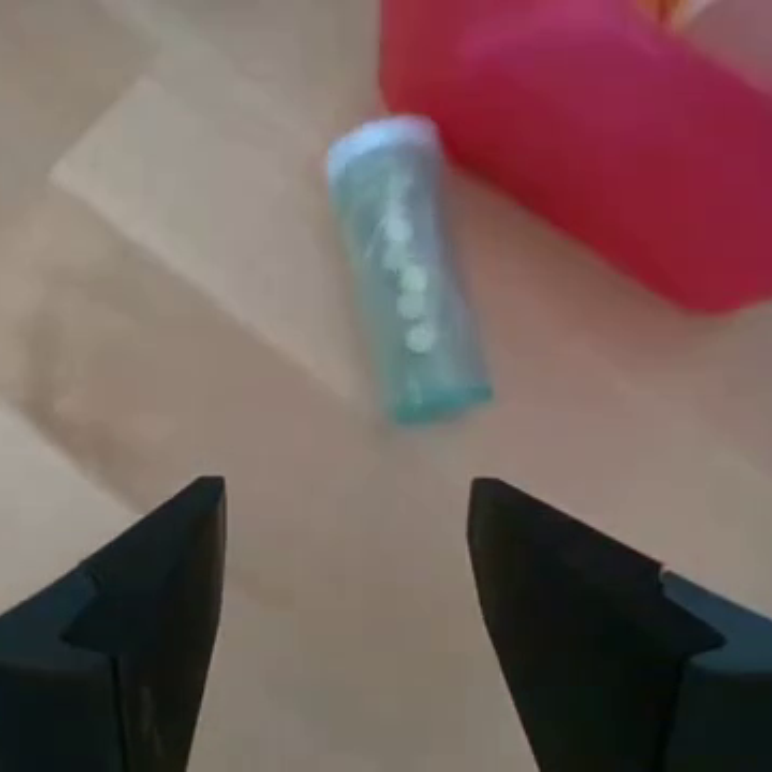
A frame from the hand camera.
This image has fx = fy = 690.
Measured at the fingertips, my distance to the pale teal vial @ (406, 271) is 61 millimetres.
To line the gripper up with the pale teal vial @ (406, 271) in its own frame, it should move 14 millimetres to the right and 26 millimetres up.
